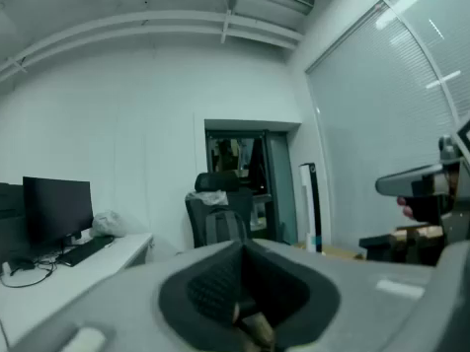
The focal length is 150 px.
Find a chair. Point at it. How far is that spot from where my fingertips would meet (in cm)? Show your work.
Where the fingertips would meet: at (245, 236), depth ≈ 11.0 cm
Chair: at (212, 186), depth ≈ 112.9 cm
Forward = object depth - fingertip depth = 112.9 - 11.0 = 101.9 cm
Right of the fingertips ≈ -17.8 cm
Down from the fingertips ≈ 9.0 cm
Straight-line distance = sqrt(forward^2 + right^2 + down^2) = sqrt(101.9^2 + (-17.8)^2 + 9.0^2) = 103.8 cm
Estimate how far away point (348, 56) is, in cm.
95.8
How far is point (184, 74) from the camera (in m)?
1.382
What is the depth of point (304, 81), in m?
1.492
